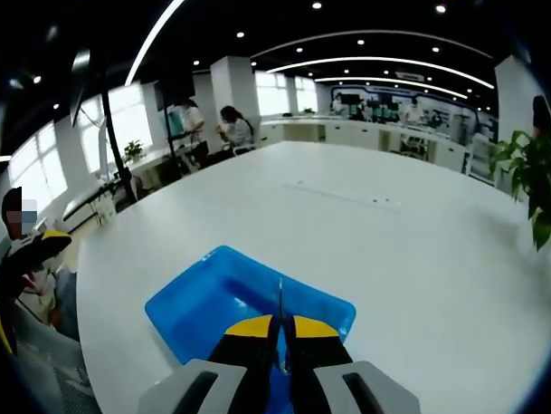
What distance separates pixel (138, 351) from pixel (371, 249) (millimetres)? 347mm.
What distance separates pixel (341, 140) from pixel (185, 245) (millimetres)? 2582mm.
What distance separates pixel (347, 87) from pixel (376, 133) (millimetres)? 4229mm.
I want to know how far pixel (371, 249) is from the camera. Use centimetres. 25.5cm.
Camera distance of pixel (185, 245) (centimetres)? 31.2cm.
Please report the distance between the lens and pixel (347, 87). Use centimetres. 496.3cm.
